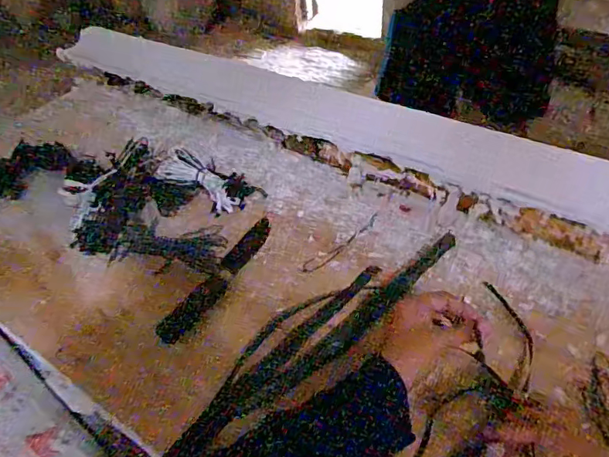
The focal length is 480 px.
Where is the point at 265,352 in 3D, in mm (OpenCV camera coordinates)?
(-42, 132, 511)

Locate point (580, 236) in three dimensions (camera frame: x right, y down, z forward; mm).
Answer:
(326, 10, 565)

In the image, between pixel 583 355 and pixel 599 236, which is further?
pixel 599 236

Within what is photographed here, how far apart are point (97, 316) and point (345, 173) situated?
0.384 metres

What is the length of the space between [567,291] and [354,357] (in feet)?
0.871

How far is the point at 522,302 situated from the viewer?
0.545 metres

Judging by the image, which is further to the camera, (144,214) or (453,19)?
(453,19)

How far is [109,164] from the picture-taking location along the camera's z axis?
65.6 cm

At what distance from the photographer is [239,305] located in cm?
55.5

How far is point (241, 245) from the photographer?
2.022 ft

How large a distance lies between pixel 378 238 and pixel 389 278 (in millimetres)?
70

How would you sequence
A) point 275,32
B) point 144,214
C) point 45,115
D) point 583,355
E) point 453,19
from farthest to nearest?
point 275,32
point 453,19
point 45,115
point 144,214
point 583,355

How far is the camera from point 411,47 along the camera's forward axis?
1168 mm

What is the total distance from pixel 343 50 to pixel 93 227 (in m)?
2.372

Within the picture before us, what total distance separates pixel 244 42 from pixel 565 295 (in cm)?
247.7

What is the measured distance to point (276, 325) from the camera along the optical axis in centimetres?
53.5

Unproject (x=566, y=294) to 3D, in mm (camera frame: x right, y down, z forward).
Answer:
(302, 76, 550)

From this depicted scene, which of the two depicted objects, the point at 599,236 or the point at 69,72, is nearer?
the point at 599,236

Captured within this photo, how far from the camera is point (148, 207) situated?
65.3cm

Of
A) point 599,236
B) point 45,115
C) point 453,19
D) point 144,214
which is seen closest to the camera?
point 599,236

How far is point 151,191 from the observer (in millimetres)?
662

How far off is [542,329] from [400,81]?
0.836m

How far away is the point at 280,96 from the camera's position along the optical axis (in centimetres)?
117.1
